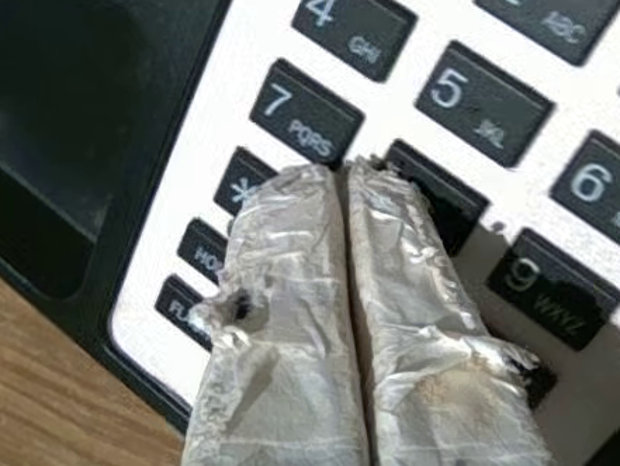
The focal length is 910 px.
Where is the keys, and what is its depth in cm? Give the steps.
Position in the image: (485, 106)
Endpoints: (431, 72), (531, 137)
Apparent span = √((531 - 431)² + (137 - 72)²) = 119 px
Actual span ≈ 1.5 cm
Depth = focal length · actual span / apparent span = 910 · 1.5 / 119 = 11.5 cm
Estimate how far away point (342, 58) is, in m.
0.12
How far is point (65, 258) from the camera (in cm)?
16.5
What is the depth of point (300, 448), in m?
0.08
